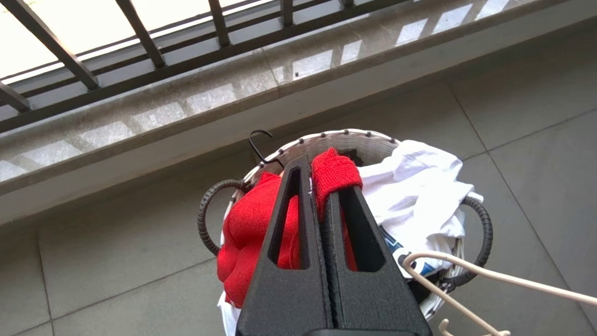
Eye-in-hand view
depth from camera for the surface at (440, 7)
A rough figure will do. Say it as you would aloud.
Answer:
Thirty-one inches
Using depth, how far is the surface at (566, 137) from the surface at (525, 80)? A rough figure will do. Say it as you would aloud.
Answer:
Eight inches
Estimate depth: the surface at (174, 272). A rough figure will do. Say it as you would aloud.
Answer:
Thirty-four inches
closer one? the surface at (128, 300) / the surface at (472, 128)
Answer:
The surface at (128, 300)
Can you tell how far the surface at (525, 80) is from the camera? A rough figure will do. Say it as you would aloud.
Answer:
Forty-one inches
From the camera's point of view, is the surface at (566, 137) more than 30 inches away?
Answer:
Yes
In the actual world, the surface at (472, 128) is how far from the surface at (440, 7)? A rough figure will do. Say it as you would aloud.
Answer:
Fifteen inches
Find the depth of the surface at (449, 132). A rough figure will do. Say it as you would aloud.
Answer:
Thirty-nine inches
